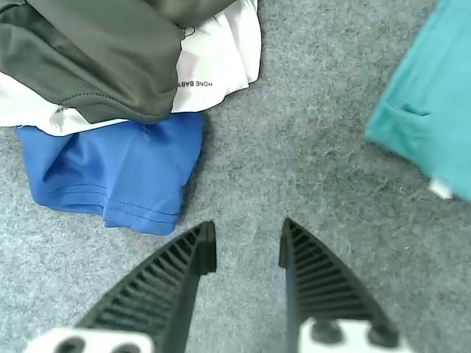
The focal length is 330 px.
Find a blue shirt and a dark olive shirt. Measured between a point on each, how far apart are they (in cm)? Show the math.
Blue shirt: at (118, 176), depth ≈ 23.3 cm
Dark olive shirt: at (88, 59), depth ≈ 20.6 cm
Difference in the image plane ≈ 7.3 cm
Depth difference = 23.3 - 20.6 = 2.7 cm
Total distance = √(difference in the image plane² + depth difference²) = √(7.3² + 2.7²) = 7.8 cm
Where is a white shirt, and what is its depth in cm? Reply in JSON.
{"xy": [221, 66], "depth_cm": 24.9}
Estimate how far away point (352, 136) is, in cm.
26.7
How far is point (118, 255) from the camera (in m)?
0.27
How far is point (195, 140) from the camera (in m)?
0.24
